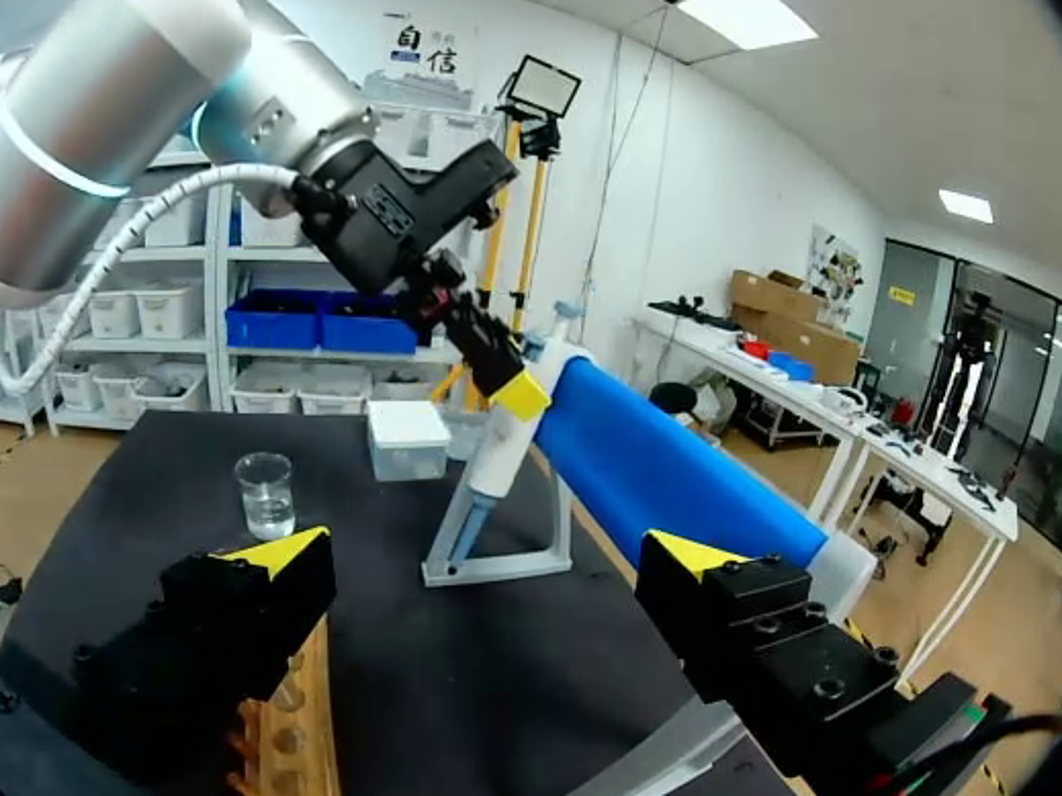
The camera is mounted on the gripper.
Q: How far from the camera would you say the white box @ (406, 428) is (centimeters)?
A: About 59.4 centimeters from the camera.
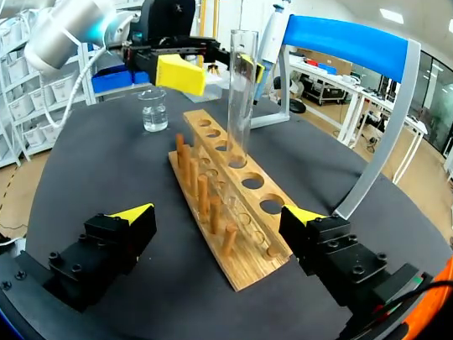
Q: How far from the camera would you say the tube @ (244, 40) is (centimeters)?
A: About 10.6 centimeters from the camera.
